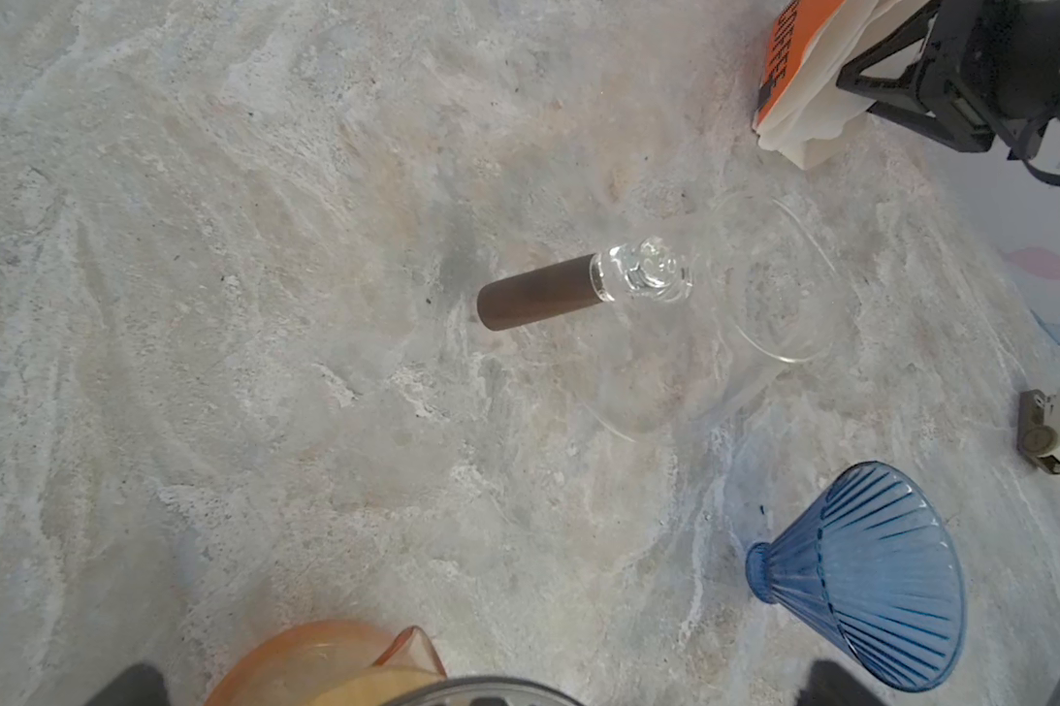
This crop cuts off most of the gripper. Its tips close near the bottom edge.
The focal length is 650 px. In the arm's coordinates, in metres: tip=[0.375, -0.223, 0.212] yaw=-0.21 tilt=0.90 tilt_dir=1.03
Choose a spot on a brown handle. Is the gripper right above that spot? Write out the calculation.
Brown handle: pixel (554, 290)
Where the gripper would land: (297, 635)
Gap right in the picture ≈ 0.089 m
Gap up in the picture ≈ 0.127 m
Picture right, in the arm's axes = (cos(yaw), sin(yaw)) = (cos(-0.21), sin(-0.21)) = (0.978, -0.208)
Picture up, in the arm's axes = (-sin(yaw), cos(yaw)) = (0.208, 0.978)
Move = gap right * picture right + gap up * picture up = 0.089 * (0.978, -0.208) + 0.127 * (0.208, 0.978) = (0.113, 0.106) m
Goal = tip + move = (0.375, -0.223) + (0.113, 0.106) = (0.488, -0.117) m
Distance to move = sqrt(0.113^2 + 0.106^2) = 0.155 m
Lined up (within 0.02 m)? 0.155 >= 0.02, so no
